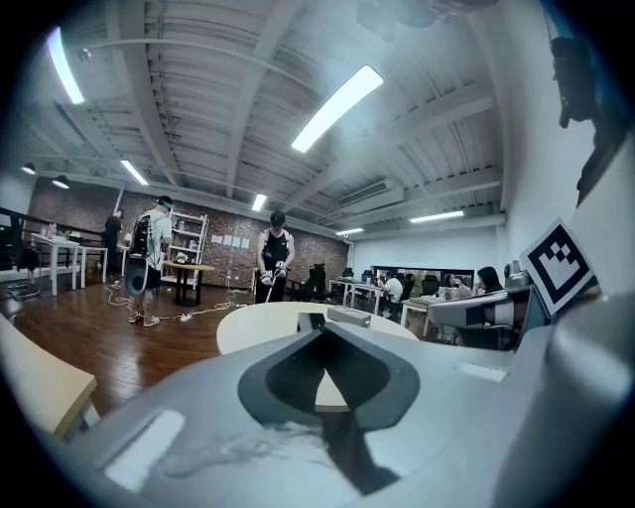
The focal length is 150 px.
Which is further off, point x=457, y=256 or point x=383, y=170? point x=457, y=256
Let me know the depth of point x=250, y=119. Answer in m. about 1.63 metres
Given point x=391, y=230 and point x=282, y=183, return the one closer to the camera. point x=282, y=183
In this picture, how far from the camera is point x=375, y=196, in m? about 2.96 metres
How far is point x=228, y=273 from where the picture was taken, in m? about 4.18 metres
